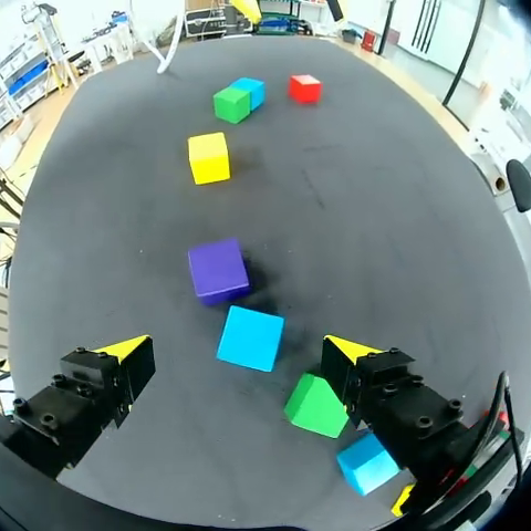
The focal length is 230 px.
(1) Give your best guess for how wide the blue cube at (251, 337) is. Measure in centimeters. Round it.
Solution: My estimate is 3 centimeters.
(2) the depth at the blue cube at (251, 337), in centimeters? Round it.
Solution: Close to 12 centimeters.
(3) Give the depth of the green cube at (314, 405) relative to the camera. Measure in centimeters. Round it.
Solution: The depth is 10 centimeters.
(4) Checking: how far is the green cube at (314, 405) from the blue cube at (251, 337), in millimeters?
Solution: I get 51 millimeters.
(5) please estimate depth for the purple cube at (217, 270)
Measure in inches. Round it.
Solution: About 5 inches.
